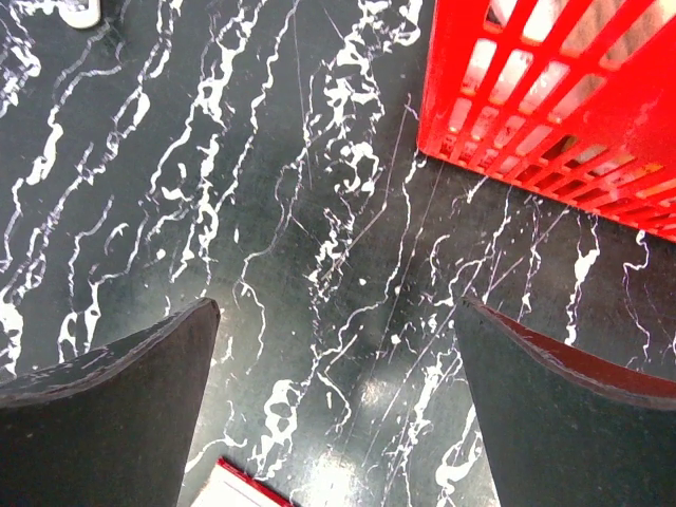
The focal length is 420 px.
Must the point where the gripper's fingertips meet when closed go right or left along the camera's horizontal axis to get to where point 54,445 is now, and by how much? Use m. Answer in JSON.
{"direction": "left", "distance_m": 0.044}

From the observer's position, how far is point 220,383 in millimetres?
301

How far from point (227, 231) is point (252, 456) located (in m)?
0.166

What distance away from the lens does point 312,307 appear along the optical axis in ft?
1.013

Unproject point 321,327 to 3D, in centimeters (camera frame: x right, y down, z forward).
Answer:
(-1.5, 5.2, 30.6)

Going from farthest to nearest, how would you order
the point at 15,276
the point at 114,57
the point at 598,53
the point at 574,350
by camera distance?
the point at 114,57
the point at 15,276
the point at 598,53
the point at 574,350

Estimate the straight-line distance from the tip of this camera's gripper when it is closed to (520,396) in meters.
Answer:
0.069

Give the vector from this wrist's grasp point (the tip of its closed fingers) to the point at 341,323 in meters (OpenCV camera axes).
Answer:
(0.001, 0.029, 0.158)

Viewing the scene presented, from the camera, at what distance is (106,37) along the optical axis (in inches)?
13.44

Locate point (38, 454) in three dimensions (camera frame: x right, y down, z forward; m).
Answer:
(-0.046, 0.030, 0.061)

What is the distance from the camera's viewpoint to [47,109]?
333mm

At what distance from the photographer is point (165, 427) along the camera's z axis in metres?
0.105

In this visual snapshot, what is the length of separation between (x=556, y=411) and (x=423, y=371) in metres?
0.227

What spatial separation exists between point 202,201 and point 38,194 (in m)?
0.131

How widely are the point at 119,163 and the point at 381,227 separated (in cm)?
21.3

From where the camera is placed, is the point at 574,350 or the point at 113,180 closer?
the point at 574,350

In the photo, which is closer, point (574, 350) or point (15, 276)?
point (574, 350)

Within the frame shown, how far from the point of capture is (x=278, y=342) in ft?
1.001

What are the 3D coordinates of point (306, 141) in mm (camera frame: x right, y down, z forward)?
(-28, -93, 327)

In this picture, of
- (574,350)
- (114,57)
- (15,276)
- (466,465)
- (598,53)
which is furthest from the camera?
(114,57)

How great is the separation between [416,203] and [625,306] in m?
0.175

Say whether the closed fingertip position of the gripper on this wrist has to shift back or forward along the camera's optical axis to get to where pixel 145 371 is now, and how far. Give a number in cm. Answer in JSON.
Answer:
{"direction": "back", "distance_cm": 5.5}

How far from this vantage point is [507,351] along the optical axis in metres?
0.104

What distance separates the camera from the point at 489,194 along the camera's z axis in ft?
1.050

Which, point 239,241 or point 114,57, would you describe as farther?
point 114,57

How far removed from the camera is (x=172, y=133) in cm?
32.9

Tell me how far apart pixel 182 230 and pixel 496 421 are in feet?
0.893
